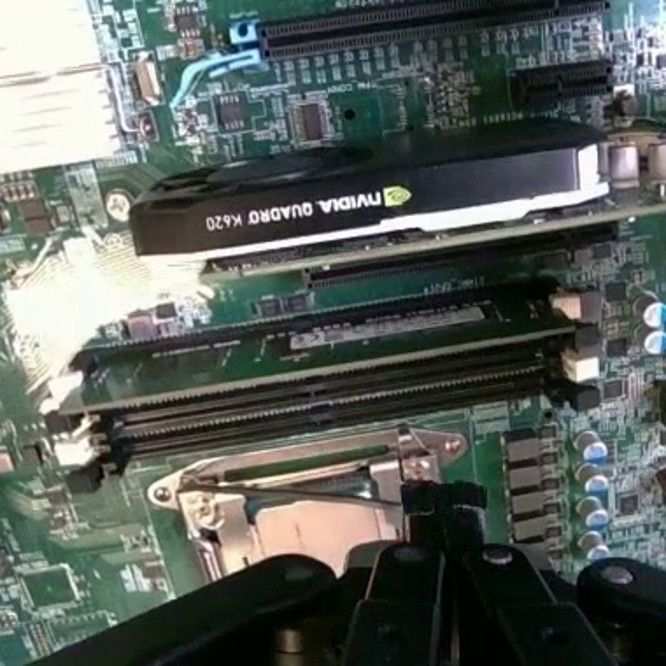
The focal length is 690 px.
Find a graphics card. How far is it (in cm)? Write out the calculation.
Pixel: (432, 181)
Edge pixels: (129, 219), (596, 161)
Span in the image = √((596 - 129)² + (219 - 161)²) = 471 px
True span ≈ 8.6 cm
Distance from the camera = focal length · true span / span in the image = 690 · 8.6 / 471 = 12.6 cm
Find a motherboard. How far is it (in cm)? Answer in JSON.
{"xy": [116, 396], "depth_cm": 17.7}
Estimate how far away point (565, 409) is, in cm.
22.5
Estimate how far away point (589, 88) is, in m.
0.181
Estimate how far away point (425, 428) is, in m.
0.222
